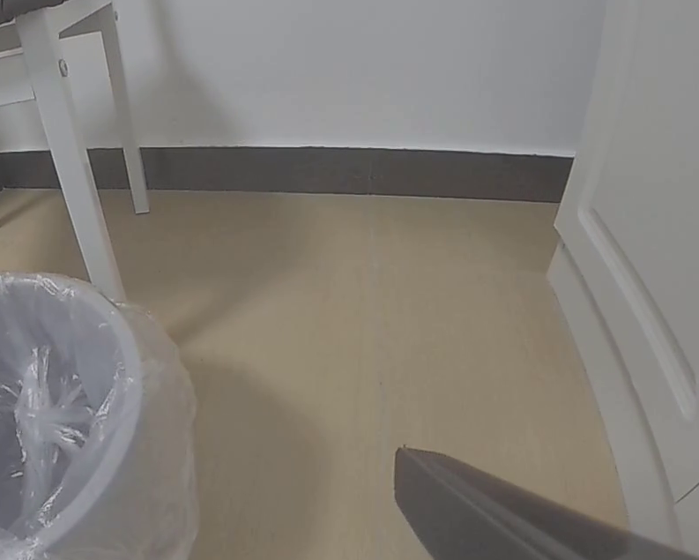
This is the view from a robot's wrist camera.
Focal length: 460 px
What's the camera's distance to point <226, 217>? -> 780 mm
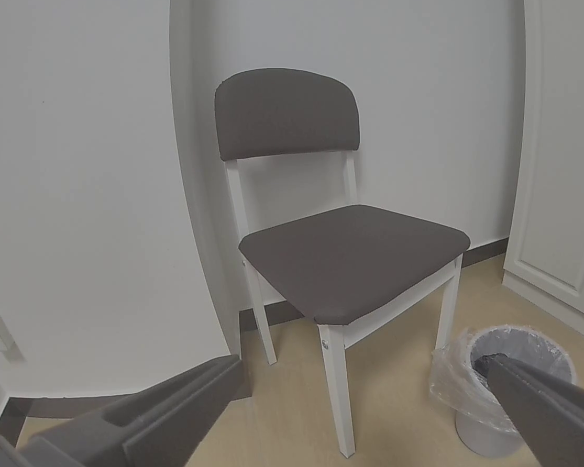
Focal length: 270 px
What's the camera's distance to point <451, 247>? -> 446 mm
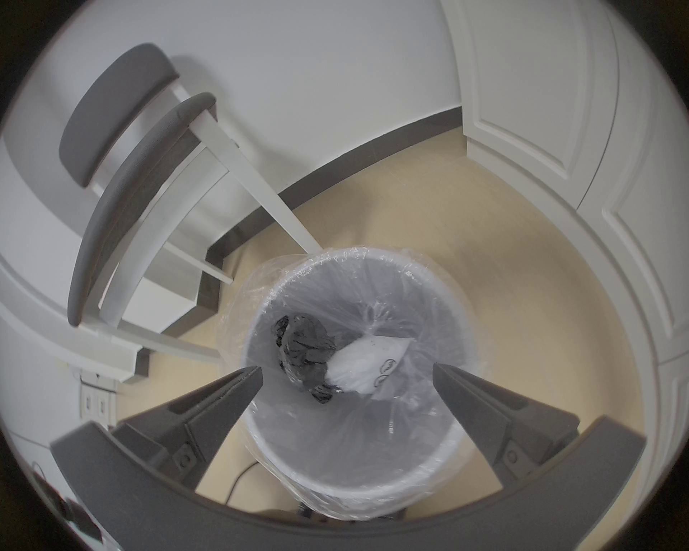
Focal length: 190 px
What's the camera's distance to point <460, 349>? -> 122 mm
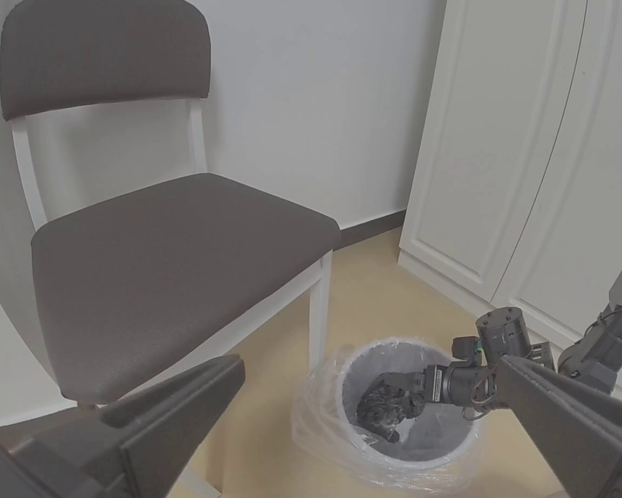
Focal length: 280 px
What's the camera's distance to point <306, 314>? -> 860 mm
